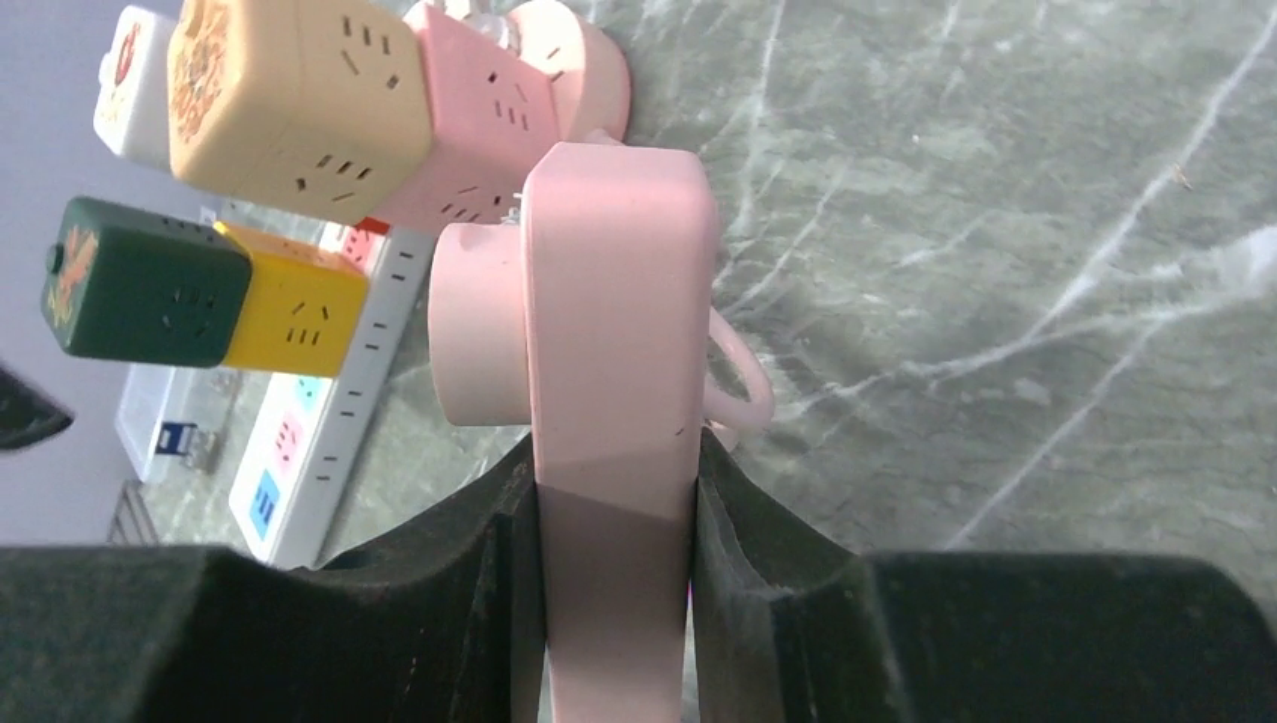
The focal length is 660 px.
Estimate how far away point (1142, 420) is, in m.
0.153
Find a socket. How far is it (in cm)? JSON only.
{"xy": [289, 68], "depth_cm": 18.0}
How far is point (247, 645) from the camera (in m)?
0.041
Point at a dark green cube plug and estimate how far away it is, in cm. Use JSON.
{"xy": [148, 277], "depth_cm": 26.3}
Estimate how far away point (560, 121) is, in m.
0.260
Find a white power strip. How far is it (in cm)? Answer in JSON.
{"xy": [316, 410], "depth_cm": 36.1}
